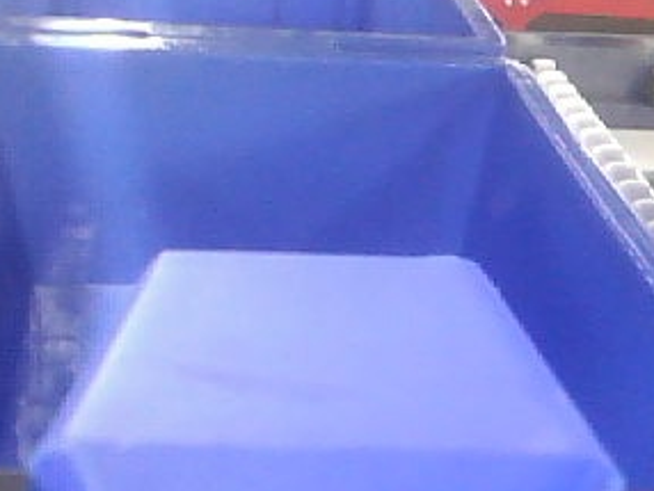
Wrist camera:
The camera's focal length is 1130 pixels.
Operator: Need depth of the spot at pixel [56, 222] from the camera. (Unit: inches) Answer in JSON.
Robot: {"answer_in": 28.2}
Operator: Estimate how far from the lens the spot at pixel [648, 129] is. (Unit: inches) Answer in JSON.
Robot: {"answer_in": 49.2}
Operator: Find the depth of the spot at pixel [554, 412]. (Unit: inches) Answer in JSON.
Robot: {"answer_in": 3.5}
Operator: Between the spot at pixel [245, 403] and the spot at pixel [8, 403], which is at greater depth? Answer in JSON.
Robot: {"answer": "spot at pixel [8, 403]"}
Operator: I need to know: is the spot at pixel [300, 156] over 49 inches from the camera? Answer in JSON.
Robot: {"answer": false}
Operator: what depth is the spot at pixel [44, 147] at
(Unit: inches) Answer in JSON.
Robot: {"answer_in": 27.3}
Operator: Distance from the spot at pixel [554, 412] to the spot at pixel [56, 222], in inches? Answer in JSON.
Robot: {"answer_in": 25.9}
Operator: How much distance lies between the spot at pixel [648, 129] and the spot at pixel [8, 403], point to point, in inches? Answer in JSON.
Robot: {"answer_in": 33.1}
